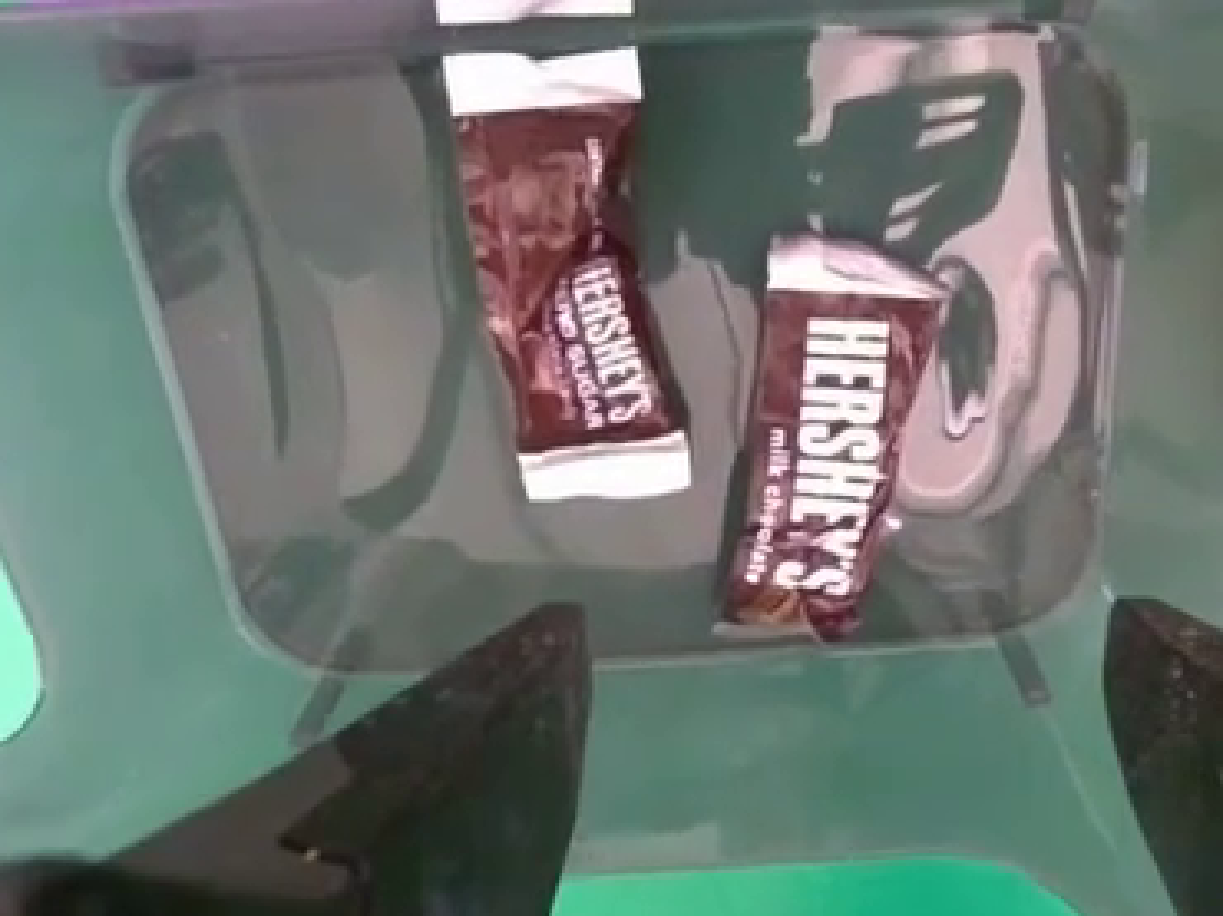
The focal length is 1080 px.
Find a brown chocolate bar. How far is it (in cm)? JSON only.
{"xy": [854, 309], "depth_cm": 18.8}
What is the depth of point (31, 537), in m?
0.166
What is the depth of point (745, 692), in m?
0.223
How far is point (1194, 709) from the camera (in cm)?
9.0
